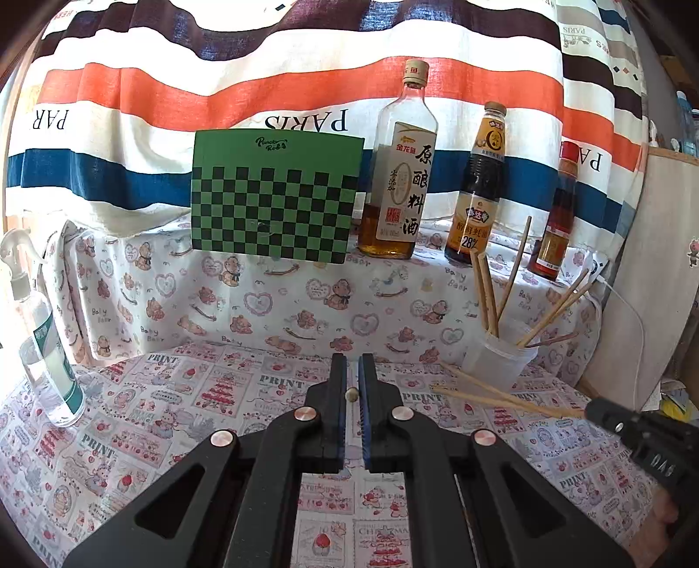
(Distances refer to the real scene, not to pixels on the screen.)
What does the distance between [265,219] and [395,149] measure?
15.8cm

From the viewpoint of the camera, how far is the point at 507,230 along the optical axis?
328mm

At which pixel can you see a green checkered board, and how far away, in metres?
(275, 195), 0.244 metres

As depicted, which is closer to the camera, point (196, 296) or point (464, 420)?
point (464, 420)

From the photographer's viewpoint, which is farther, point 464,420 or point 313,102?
point 313,102

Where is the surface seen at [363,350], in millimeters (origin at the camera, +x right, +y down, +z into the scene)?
(21, 79, 354)

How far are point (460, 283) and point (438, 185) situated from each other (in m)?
0.14

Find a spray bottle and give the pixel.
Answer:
(44, 332)

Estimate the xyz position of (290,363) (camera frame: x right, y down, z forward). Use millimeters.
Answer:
(-76, 94, 338)

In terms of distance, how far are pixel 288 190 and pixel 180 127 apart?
0.21 meters

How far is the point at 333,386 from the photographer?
95mm

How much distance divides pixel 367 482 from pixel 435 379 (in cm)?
19.1

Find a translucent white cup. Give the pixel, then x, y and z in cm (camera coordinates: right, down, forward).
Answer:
[499,356], at (17.1, 7.3, 26.4)

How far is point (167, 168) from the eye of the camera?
0.27 m

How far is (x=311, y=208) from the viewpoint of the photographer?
252 millimetres

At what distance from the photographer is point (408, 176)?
27.9 cm

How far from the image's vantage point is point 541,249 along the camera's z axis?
0.37m

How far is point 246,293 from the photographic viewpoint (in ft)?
1.00

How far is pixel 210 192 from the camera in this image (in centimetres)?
23.6

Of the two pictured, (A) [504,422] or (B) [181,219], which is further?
(B) [181,219]
